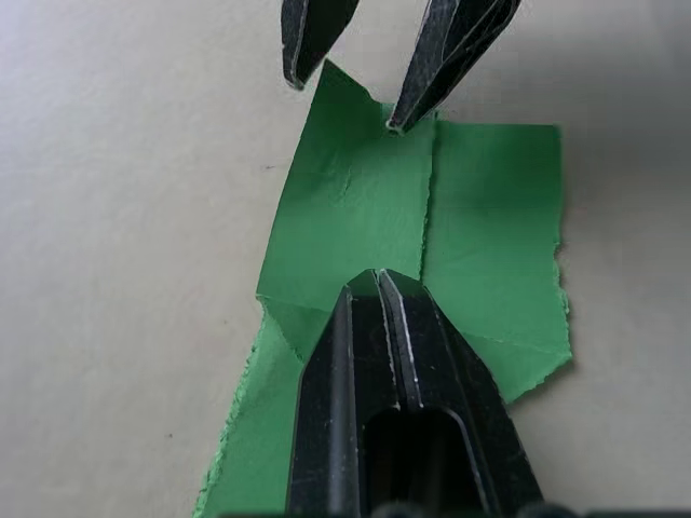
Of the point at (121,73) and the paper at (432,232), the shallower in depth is the paper at (432,232).
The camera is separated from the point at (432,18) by 9.5 cm.
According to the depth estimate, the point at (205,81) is 14.3 cm from the camera.
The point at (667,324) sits 11.0 cm from the camera.
